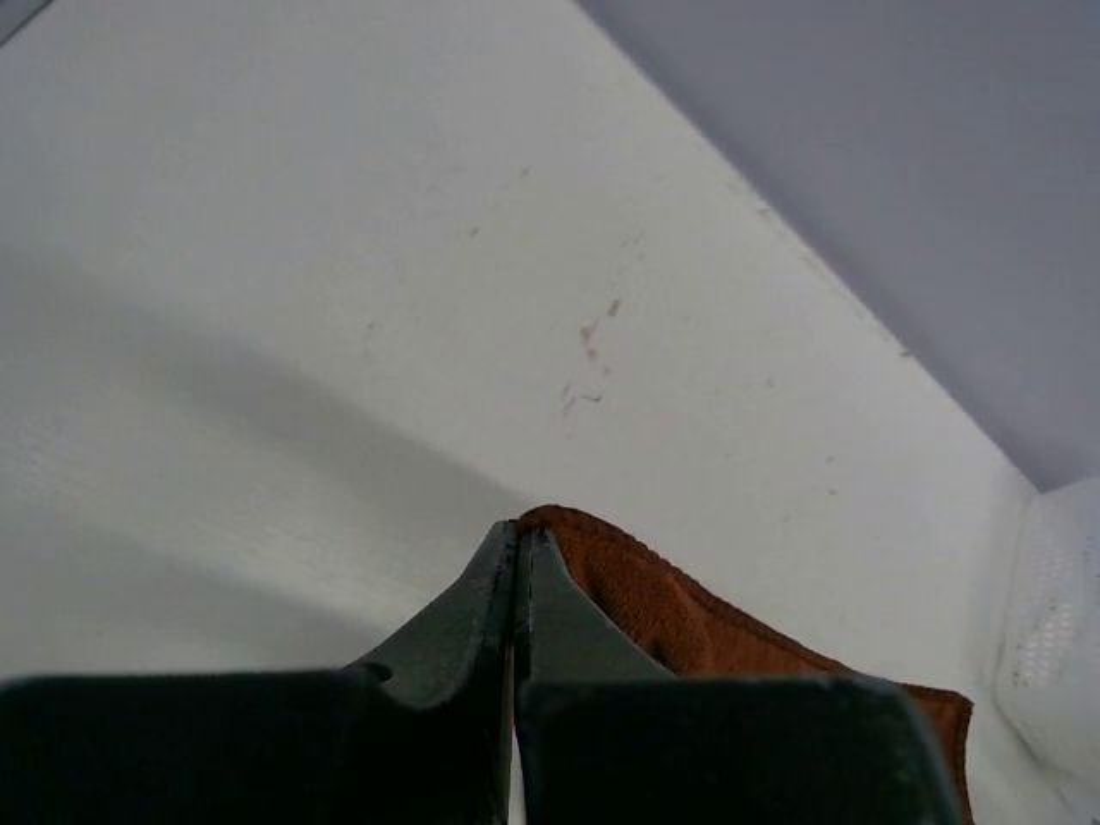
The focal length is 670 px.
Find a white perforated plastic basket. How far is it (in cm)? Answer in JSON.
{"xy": [1049, 674], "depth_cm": 60.3}
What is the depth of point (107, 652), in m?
0.24
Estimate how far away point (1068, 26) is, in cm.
41.4
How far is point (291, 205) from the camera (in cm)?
32.3
